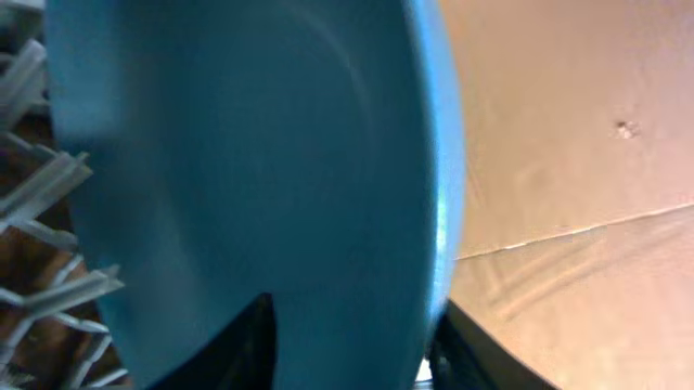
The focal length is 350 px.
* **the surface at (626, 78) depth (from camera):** 42.0 cm
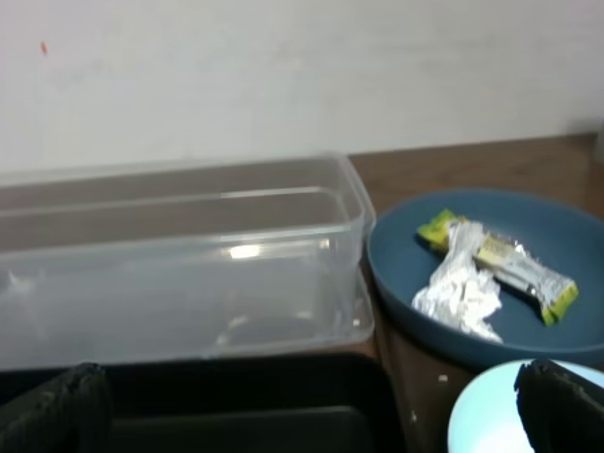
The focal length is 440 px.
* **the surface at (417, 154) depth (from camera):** 61.4 cm
